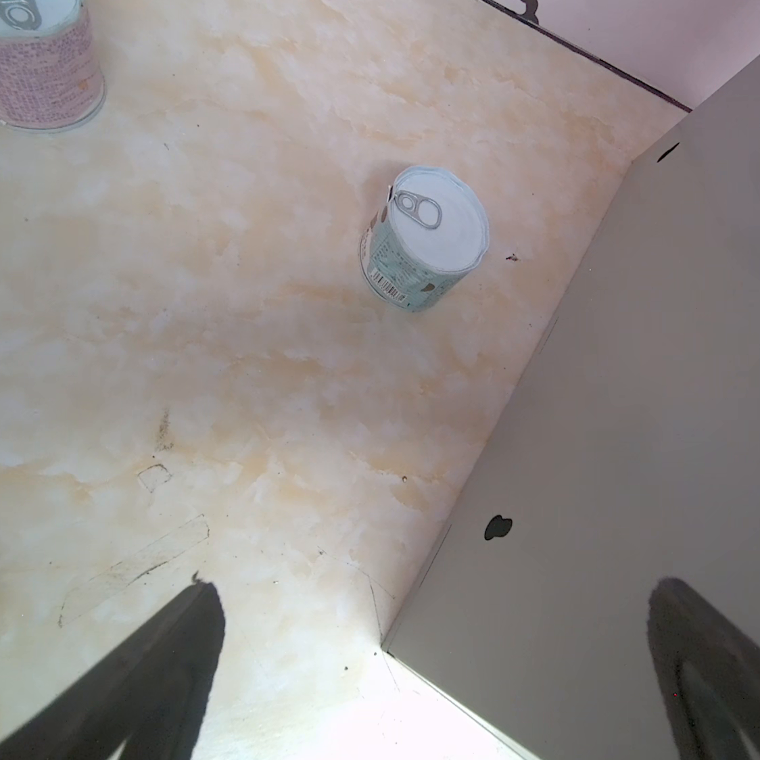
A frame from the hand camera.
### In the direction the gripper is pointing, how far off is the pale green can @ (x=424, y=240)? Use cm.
approx. 22.8cm

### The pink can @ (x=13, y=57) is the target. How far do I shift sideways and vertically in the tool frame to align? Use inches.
8.0in left / 4.3in up

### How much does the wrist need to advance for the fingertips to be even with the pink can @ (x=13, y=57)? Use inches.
approx. 7.9in

